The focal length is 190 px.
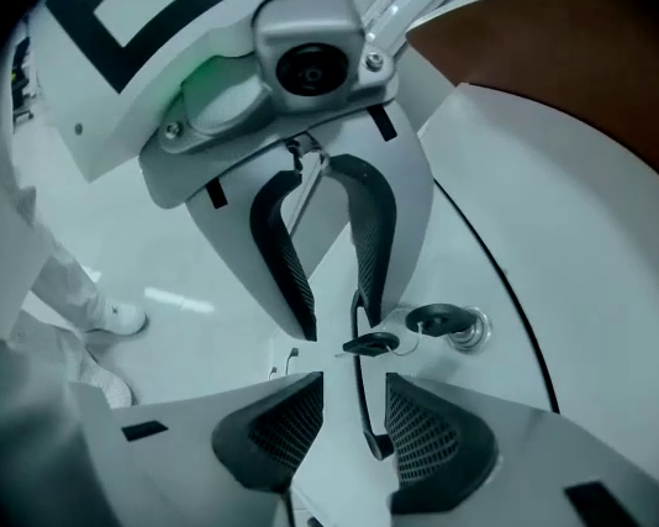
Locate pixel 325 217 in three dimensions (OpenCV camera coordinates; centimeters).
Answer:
(-1.4, -13.8, 56.2)

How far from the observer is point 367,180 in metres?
0.101

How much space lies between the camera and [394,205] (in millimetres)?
101

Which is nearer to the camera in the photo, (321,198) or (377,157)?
(377,157)

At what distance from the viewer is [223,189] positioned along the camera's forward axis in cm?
9.1

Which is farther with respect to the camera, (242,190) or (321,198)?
(321,198)

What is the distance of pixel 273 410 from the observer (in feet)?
0.166

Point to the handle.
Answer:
(363,389)

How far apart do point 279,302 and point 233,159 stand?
8.3 centimetres

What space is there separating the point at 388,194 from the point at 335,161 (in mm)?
34

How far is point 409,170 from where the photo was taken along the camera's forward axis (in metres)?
0.097

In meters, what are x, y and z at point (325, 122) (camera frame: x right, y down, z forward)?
(-0.004, -0.072, 0.085)

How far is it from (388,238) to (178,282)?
77.0 cm

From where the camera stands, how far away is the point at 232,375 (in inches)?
20.79

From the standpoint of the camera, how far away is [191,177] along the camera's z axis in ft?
0.279

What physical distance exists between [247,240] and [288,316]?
53 mm

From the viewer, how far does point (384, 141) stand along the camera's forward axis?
9.1cm
